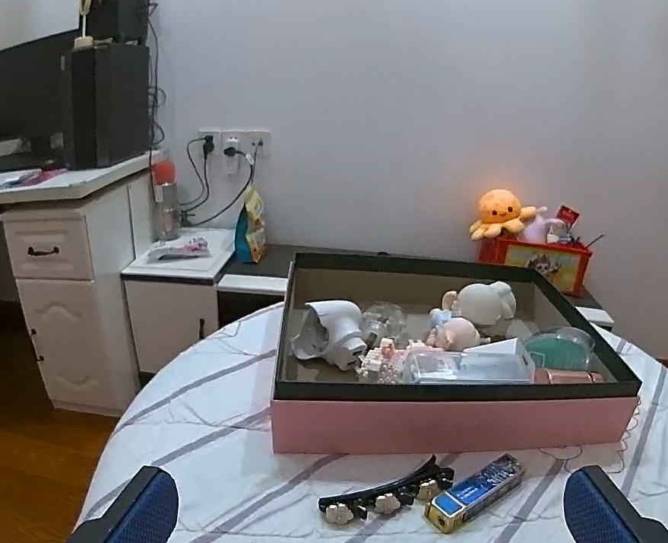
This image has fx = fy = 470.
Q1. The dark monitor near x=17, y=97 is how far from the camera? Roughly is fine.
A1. The dark monitor near x=17, y=97 sits 130 cm from the camera.

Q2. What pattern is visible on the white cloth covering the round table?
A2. The cloth is marked with greyish-purple stripes.

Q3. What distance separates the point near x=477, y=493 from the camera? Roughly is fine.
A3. The distance from the camera to the point near x=477, y=493 comes out to 26 cm.

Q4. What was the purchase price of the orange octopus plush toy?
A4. The price of the toy cannot be determined from the photo.

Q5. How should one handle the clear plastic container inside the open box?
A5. It should be gripped gently by its sides so that the plastic is not crushed or cracked.

